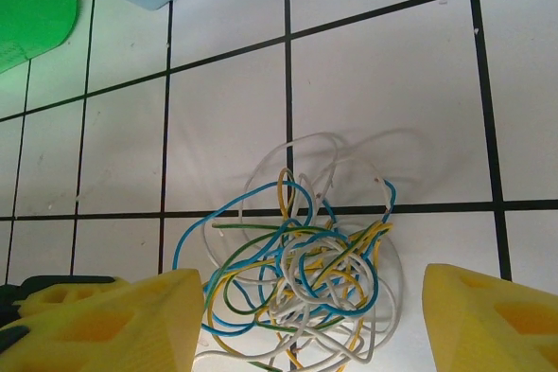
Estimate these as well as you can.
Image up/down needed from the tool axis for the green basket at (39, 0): up
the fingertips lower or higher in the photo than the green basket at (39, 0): lower
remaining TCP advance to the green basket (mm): 249
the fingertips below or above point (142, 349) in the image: above
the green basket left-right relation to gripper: left
